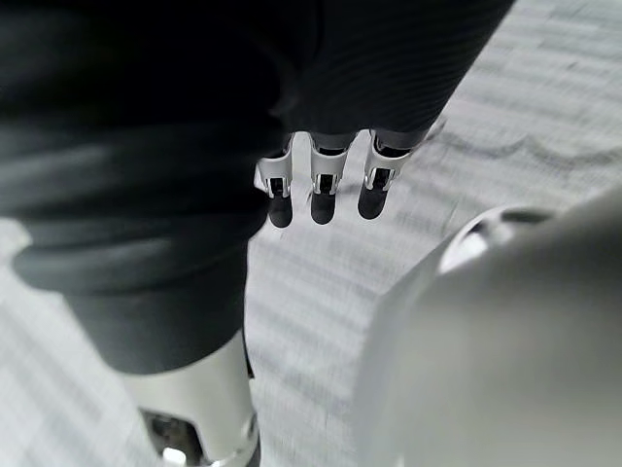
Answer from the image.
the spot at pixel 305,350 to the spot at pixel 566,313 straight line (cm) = 42.0
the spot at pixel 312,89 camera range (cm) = 6.7
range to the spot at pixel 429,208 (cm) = 57.0
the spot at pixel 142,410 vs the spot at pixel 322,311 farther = spot at pixel 322,311
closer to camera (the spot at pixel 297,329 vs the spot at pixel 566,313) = spot at pixel 566,313
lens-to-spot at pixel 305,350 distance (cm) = 54.9
